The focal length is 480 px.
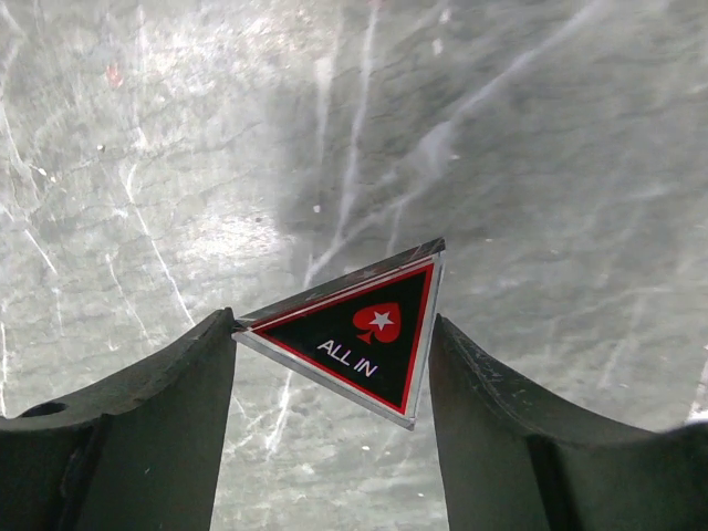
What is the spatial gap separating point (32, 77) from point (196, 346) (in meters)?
0.12

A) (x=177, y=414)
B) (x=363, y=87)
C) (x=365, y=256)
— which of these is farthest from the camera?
(x=365, y=256)

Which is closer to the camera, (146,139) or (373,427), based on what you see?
(146,139)

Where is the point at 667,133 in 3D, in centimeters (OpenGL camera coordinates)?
(10.4, 4.4, -15.6)

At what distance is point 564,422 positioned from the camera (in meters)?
0.07

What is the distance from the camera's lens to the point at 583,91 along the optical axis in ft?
0.50

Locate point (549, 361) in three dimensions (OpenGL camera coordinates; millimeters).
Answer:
(83, -41, -202)

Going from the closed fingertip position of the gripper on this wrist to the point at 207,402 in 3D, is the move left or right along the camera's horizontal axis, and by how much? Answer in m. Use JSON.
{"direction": "left", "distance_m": 0.028}

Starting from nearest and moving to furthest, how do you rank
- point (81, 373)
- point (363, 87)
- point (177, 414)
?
point (177, 414), point (363, 87), point (81, 373)

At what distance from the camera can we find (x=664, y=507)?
0.128ft

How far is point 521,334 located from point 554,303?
0.062ft

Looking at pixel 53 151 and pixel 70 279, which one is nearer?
pixel 53 151

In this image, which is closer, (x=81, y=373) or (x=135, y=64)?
(x=135, y=64)

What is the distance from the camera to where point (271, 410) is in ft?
0.74

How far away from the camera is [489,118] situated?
0.16m

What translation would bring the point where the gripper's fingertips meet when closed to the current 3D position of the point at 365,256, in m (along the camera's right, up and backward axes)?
(0.010, 0.022, -0.034)

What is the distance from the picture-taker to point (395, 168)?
0.17 meters

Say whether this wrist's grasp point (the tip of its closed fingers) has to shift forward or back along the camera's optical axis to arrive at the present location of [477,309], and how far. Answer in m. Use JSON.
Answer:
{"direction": "forward", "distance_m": 0.043}

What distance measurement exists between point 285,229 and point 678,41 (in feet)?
0.46

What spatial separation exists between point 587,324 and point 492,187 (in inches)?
2.89

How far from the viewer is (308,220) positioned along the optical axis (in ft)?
0.58

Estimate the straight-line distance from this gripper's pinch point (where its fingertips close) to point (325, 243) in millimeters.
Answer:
42

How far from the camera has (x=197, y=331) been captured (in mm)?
122

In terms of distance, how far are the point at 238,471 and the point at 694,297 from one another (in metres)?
0.22

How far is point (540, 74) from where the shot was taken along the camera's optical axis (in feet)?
0.49

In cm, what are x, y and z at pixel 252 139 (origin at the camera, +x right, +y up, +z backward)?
(-3.5, 4.3, -16.5)

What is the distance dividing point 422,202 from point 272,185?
2.13 inches
